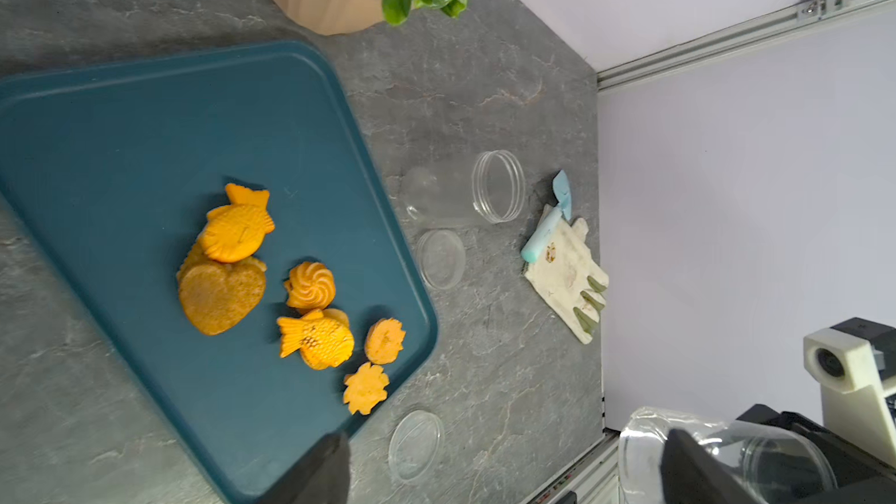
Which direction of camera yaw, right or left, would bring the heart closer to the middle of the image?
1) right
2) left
2)
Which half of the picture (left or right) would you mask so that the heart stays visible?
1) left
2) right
2)
